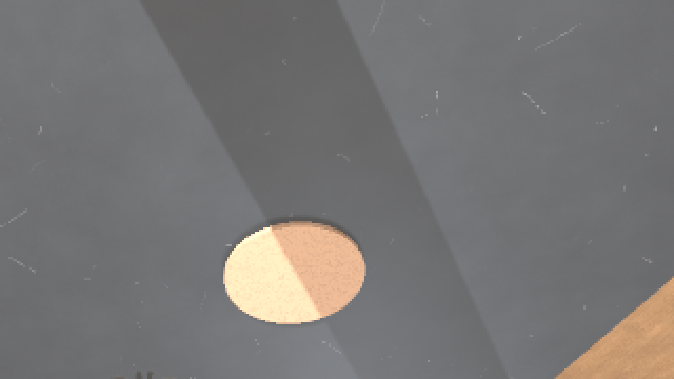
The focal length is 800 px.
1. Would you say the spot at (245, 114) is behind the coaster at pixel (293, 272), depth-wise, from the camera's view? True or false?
false
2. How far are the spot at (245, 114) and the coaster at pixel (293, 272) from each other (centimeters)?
Estimated: 13.2 cm.
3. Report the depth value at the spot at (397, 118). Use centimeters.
The depth is 47.5 cm.
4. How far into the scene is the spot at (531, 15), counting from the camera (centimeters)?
It's about 44.4 cm away.
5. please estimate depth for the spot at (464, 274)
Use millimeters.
Estimated at 570 mm.
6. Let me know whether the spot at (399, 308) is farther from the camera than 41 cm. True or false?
true
